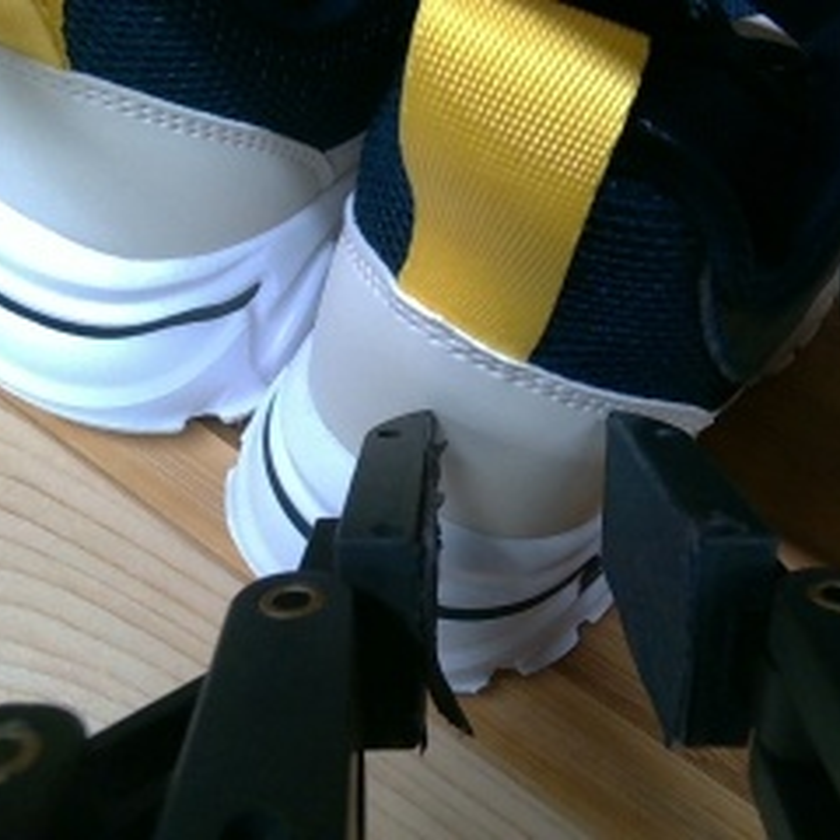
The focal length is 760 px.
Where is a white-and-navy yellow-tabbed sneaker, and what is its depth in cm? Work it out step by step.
Location: (628, 169)
Edges: (348, 211), (753, 377)
Apparent span = sqrt((753 - 348)^2 + (377 - 211)^2) = 438 px
Real span ≈ 5.4 cm
Depth = focal length * real span / apparent span = 760 * 5.4 / 438 = 9.4 cm
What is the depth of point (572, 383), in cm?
9.1
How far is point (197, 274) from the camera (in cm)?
14.4
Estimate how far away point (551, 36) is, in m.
0.069
